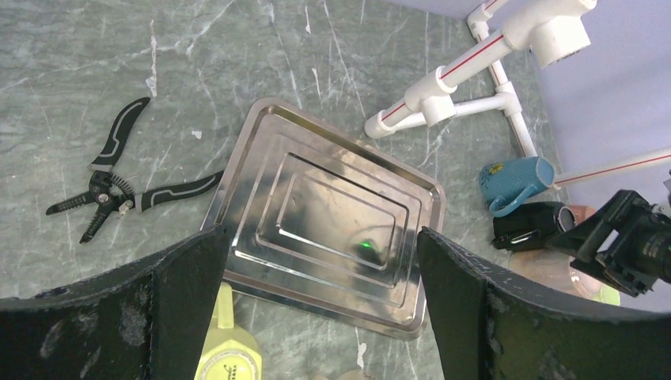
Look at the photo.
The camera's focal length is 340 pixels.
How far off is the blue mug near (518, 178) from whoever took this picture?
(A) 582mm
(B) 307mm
A
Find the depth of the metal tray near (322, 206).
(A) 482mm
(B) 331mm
A
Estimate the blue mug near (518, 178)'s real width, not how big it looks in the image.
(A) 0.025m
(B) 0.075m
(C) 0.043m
B
